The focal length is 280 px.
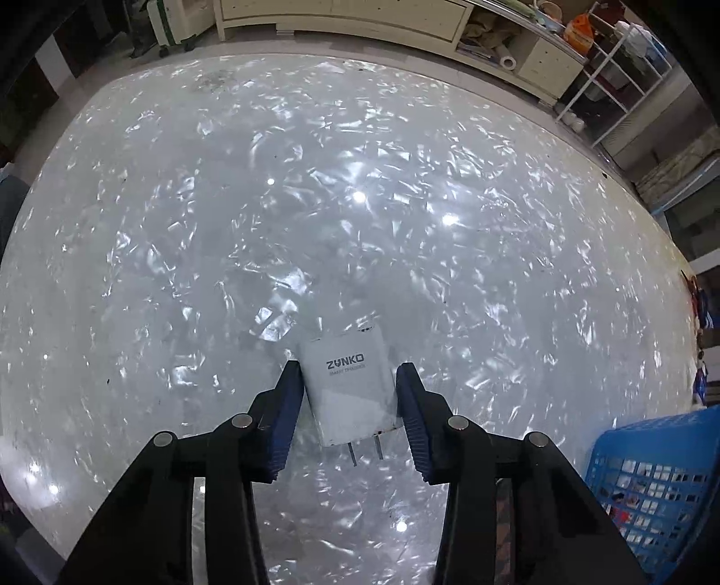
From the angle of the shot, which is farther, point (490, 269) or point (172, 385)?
point (490, 269)

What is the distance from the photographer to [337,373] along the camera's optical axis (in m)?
0.099

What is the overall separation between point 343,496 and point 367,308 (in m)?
0.103

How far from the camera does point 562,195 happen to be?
0.184m

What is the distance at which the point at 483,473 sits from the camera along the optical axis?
0.166 feet

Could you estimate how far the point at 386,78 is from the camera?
0.627 ft

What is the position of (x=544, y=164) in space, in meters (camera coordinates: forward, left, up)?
(0.190, -0.177, 0.125)

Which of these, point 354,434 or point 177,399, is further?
point 177,399

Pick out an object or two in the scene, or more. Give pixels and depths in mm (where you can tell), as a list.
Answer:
- blue basket (662,485)
- cream cabinet (360,17)
- white ZUNKO charger (348,386): 97 mm
- glossy pearl-patterned tabletop (314,202): 154 mm

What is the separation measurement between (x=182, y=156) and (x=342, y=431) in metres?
0.203

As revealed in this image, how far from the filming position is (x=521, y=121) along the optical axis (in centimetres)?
20.3

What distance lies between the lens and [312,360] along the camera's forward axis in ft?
0.334

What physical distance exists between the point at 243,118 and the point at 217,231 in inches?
3.92

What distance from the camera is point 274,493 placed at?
4.54 inches

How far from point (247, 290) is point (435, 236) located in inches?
4.38

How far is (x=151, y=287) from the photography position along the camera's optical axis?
13.1 cm

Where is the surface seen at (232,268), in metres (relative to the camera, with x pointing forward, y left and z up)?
(0.140, 0.066, 0.016)

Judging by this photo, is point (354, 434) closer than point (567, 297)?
Yes
